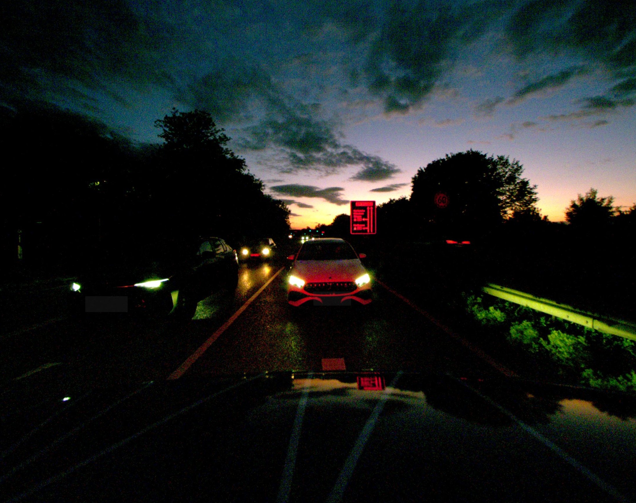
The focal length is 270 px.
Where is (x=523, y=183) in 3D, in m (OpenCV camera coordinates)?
(22.14, -7.32, 29.01)

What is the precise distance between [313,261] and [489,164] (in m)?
31.0

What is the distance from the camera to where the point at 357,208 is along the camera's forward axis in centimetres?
2610

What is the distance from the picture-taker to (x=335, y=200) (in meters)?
26.0

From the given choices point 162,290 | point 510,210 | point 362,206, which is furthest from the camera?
point 510,210

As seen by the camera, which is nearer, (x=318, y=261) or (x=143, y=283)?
(x=143, y=283)

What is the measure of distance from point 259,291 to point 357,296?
13.0 ft

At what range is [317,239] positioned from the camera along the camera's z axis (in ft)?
201

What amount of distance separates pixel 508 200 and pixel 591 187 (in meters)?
11.3

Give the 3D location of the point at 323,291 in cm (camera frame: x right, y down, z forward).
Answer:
(10, 73, 499)

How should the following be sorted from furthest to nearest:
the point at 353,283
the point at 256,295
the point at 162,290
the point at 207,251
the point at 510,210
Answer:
the point at 510,210 > the point at 256,295 > the point at 207,251 > the point at 353,283 > the point at 162,290

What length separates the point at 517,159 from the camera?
28.8 meters

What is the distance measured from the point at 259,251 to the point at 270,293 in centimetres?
891

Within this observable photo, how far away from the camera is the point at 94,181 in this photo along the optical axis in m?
40.5

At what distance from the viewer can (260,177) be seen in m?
60.8

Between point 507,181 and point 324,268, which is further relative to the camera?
point 507,181

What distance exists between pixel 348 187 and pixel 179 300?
22718 millimetres

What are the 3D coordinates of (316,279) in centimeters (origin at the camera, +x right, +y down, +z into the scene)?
(-3, 55, 536)

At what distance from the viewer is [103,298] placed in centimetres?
407

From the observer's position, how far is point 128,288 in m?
4.23

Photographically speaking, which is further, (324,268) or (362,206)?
(362,206)

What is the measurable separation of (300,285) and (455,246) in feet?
68.8

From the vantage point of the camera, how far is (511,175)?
3068cm
